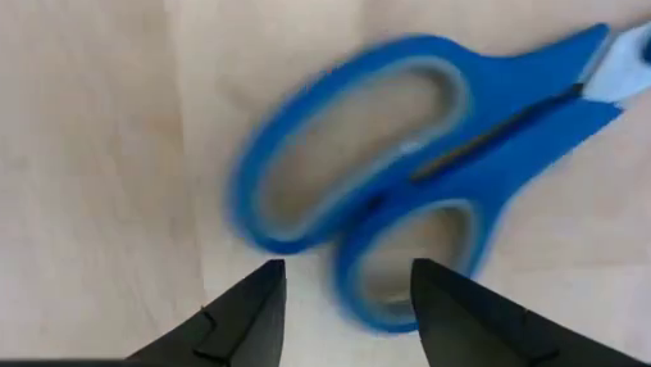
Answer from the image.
### How far into the scene is the spot at (256, 276), counting from the camera? Tell me briefly.
The depth of the spot at (256, 276) is 3.6 inches.

### Which one is deeper in the image, the spot at (554, 220) or the spot at (130, 103)? Answer in a sentence.
Ranking the spot at (130, 103) and the spot at (554, 220) by depth, the farther comes out as the spot at (554, 220).

### What distance separates the spot at (547, 91) from the camera? Answer in a sentence.
The spot at (547, 91) has a depth from the camera of 4.2 inches.

### Depth estimate for the spot at (344, 321), please. Answer in a sentence.
From the viewpoint of this photo, the spot at (344, 321) is 5.0 inches away.

### Find the depth of the spot at (177, 175). Answer in a sentence.
The spot at (177, 175) lies at roughly 4.2 inches from the camera.

